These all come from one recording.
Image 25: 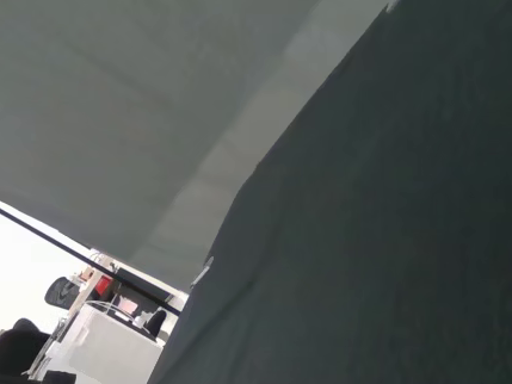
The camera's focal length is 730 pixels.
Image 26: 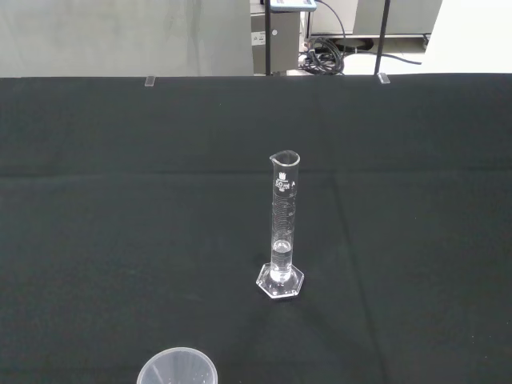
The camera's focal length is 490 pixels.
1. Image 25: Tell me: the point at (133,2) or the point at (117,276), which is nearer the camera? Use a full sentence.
Weighing the point at (133,2) against the point at (117,276) for camera distance, the nearer is the point at (133,2).
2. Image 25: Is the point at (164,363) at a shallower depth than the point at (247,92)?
yep
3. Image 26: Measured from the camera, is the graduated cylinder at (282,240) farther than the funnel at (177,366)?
yep
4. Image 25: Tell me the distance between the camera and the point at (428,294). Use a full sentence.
Seen from the camera, the point at (428,294) lies at a depth of 0.27 m.
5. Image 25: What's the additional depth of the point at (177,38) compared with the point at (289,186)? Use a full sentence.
Depth-wise, the point at (177,38) exceeds the point at (289,186) by 1.03 m.
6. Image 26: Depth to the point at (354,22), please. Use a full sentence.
The camera sees the point at (354,22) at a depth of 2.64 m.
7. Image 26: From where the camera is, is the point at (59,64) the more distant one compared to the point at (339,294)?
yep
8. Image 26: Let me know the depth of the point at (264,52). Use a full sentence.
From the lens, the point at (264,52) is about 2.00 m away.
